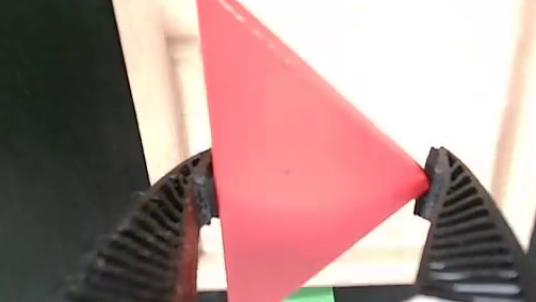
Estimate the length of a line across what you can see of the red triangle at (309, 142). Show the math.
Real span ≈ 3.8 cm
Edge pixels: (212, 153), (383, 134)
Span in the image = sqrt((383 - 212)^2 + (153 - 134)^2) = 172 px
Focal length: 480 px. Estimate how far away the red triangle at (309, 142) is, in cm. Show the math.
Depth = focal length * real span / span in the image = 480 * 3.8 / 172 = 10.6 cm
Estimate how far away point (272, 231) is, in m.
0.12
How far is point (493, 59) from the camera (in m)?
0.15
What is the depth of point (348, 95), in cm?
15.6
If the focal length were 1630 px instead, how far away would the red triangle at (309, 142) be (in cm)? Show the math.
Depth = focal length * real span / span in the image = 1630 * 3.8 / 172 = 36.0 cm
